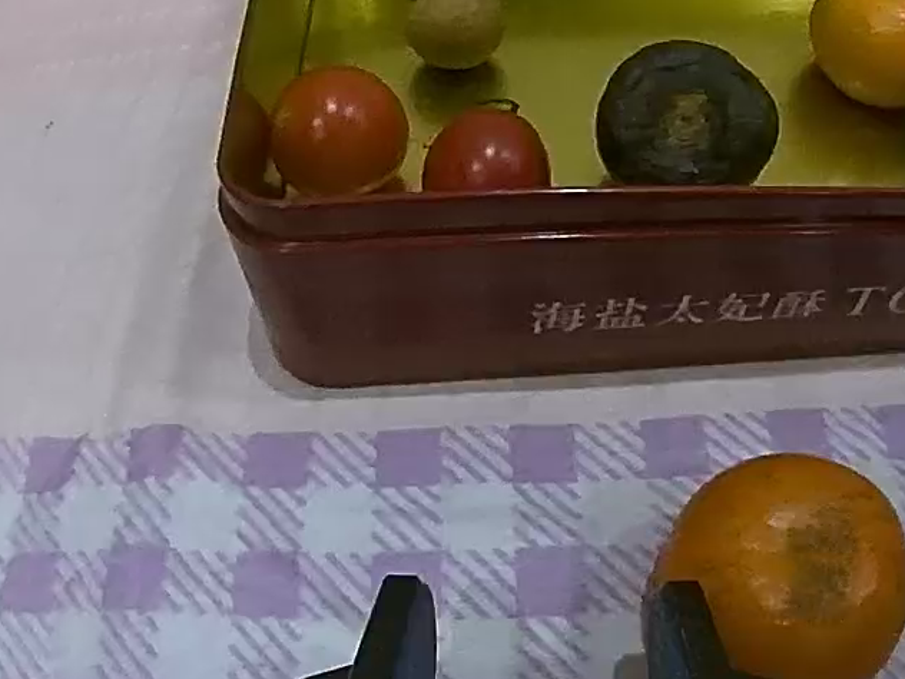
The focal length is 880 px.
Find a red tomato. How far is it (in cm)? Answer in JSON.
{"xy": [487, 151], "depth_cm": 17.3}
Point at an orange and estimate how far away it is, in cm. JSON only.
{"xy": [798, 557], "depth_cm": 12.4}
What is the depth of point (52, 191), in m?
0.201
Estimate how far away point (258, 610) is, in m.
0.147
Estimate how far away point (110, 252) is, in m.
0.190
